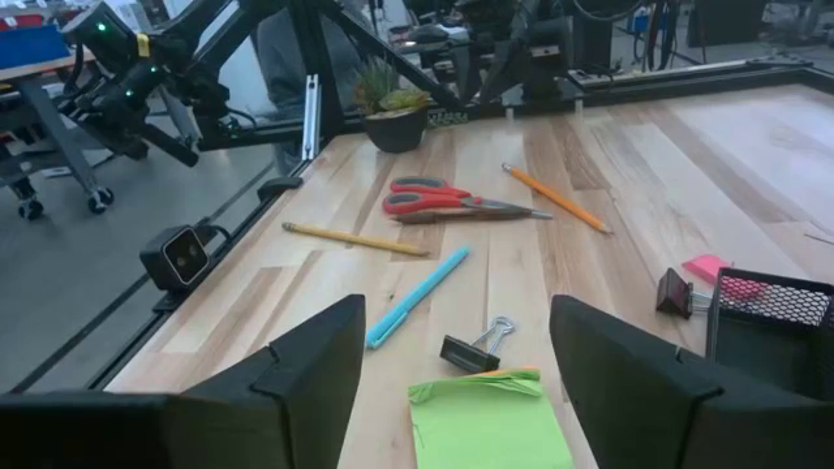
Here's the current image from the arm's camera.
Suppose the pink eraser located at [705, 266] got nudged directly toward the pencil located at [519, 175]. Would it move to the left or right in the image?
left
In which direction, leftward or rightward from the camera, would a sideways sweep of the scissors located at [421, 193] bring it into contact with the pink eraser located at [705, 266]?
rightward
In a re-render with exponential distance fog, which would show stronger contrast, the scissors located at [421, 193] or the pink eraser located at [705, 266]?
the pink eraser
Subtracting the camera distance of the scissors located at [421, 193] from that of the pink eraser located at [705, 266], is the result positive or negative?
negative
